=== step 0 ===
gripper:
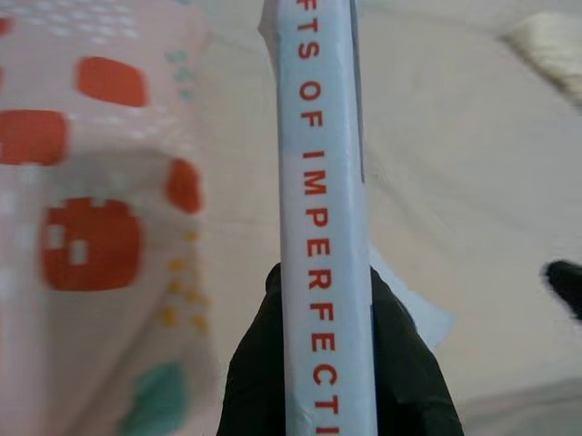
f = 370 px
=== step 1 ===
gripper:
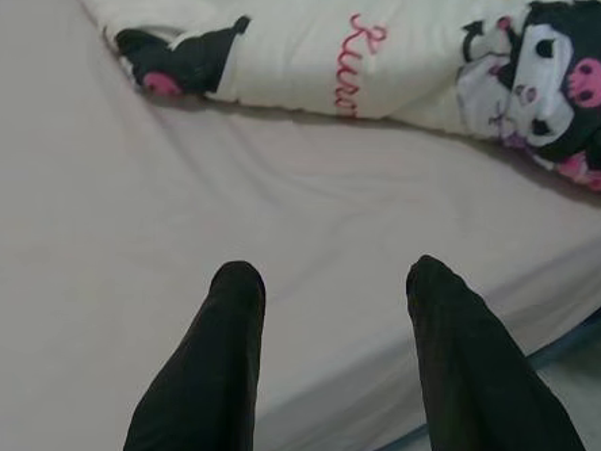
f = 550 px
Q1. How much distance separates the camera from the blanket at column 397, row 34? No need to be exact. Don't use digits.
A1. forty-eight centimetres

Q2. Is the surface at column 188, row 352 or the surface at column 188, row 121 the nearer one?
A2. the surface at column 188, row 352

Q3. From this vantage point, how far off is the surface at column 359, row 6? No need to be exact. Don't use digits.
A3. fifty centimetres

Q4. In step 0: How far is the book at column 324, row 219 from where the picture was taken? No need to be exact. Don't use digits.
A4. six centimetres

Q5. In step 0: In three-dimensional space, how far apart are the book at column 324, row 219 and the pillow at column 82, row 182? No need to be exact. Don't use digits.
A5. twenty-five centimetres

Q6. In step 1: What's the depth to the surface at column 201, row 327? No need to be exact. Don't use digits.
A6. eight centimetres

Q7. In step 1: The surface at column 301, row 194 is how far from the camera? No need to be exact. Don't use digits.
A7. fifty-one centimetres

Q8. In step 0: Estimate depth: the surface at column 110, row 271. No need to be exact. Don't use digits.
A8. twenty-four centimetres

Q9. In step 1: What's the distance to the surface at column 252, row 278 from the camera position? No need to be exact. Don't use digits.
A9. ten centimetres

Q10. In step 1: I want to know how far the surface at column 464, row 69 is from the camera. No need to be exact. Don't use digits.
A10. forty-eight centimetres

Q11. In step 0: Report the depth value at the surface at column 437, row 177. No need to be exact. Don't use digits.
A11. fifty-seven centimetres

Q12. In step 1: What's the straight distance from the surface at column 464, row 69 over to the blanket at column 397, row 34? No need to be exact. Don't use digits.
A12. seven centimetres

